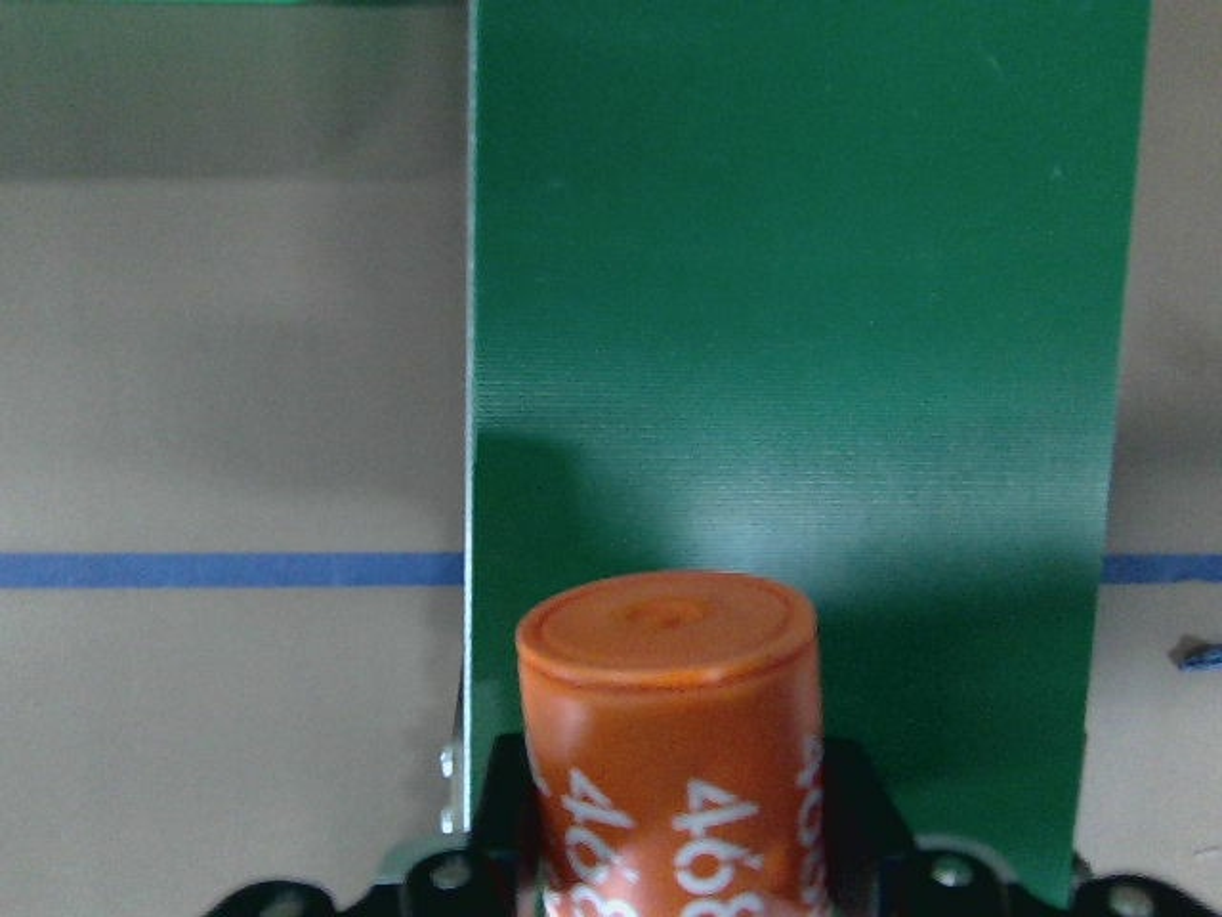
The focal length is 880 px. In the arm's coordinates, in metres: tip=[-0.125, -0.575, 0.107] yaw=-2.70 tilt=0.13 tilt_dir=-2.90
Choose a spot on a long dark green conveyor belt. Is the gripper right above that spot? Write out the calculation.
Long dark green conveyor belt: at (799, 276)
Spot straight below the gripper: (684, 779)
Error right in the image ~ 0.033 m
Error up in the image ~ 0.093 m
Image right, in the arm's axes = (cos(yaw), sin(yaw)) = (cos(-2.70), sin(-2.70)) = (-0.904, -0.427)
Image up, in the arm's axes = (-sin(yaw), cos(yaw)) = (0.427, -0.904)
Move = error right * image right + error up * image up = 0.033 * (-0.904, -0.427) + 0.093 * (0.427, -0.904) = (0.010, -0.098) m
Goal = tip + move = (-0.125, -0.575) + (0.010, -0.098) = (-0.115, -0.673) m
Length of the move = sqrt(0.010**2 + (-0.098)**2) = 0.099 m
Lined up (within 0.02 m)? 0.099 >= 0.02, so no
